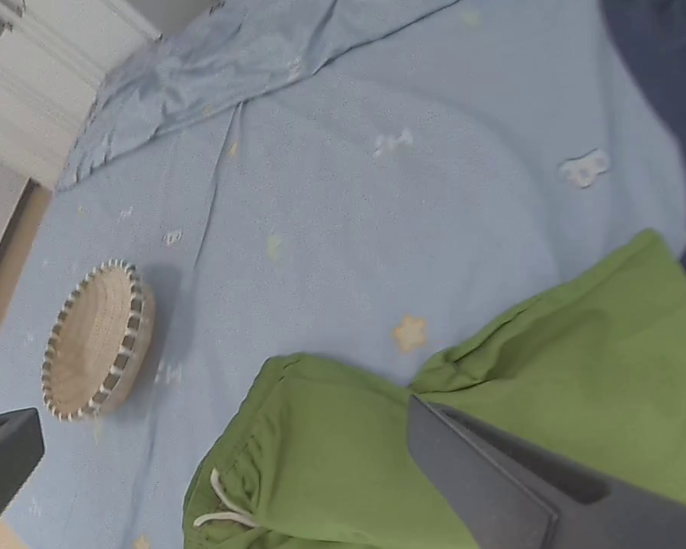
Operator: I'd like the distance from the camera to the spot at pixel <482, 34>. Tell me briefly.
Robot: Along the camera's viewing axis, the spot at pixel <482, 34> is 19.0 inches out.
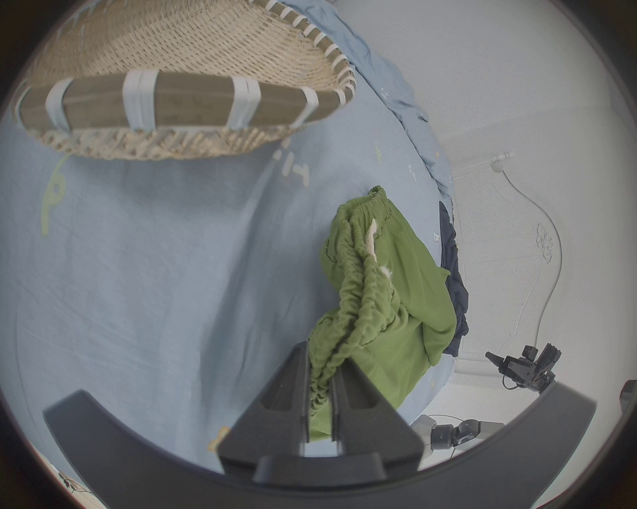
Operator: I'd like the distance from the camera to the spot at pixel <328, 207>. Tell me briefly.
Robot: Along the camera's viewing axis, the spot at pixel <328, 207> is 7.0 inches out.
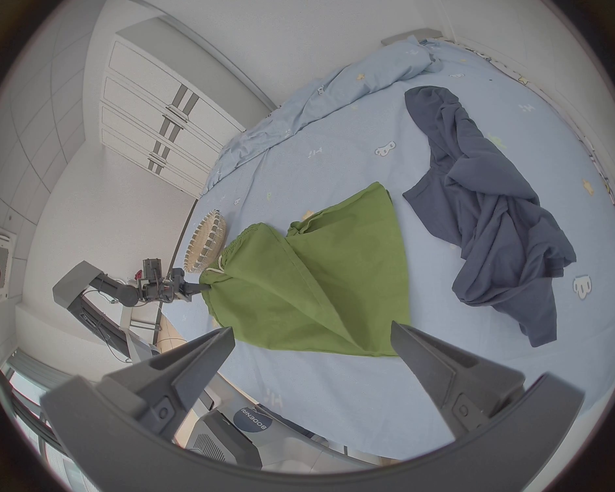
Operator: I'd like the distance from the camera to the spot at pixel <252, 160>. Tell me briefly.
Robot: Along the camera's viewing axis, the spot at pixel <252, 160> is 31.3 inches out.
